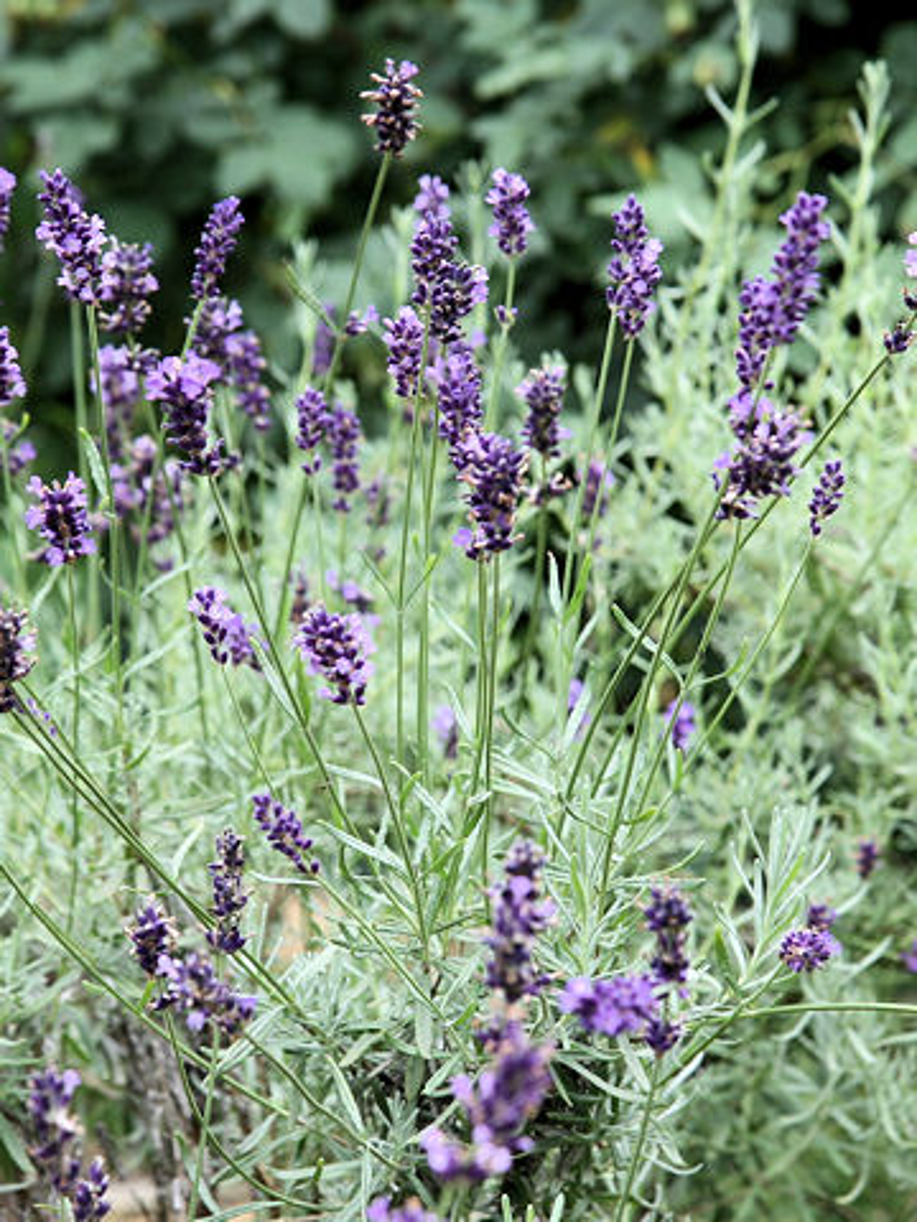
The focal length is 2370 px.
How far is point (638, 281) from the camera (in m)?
0.693
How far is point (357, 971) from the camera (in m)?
0.753
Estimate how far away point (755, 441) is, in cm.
63.9
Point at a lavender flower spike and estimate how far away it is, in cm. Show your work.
Location: (632, 268)
Endpoints: (632, 197), (632, 337)
Span in pixels = 337 - 197 = 140 px
Real span ≈ 4.1 cm
Depth = focal length * real span / span in pixels = 2370 * 4.1 / 140 = 69.4 cm
